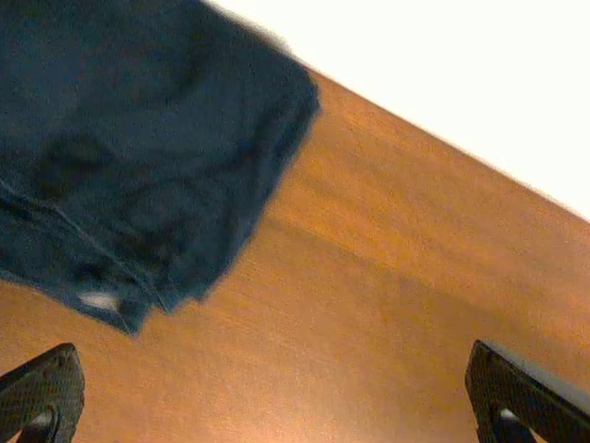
| the navy garment at (97, 121) horizontal side vs hand | left |
| the navy garment at (97, 121) z distance from camera | 29.4 centimetres |
| up-down alignment to the navy garment at (97, 121), tool frame | up 1.0 centimetres |
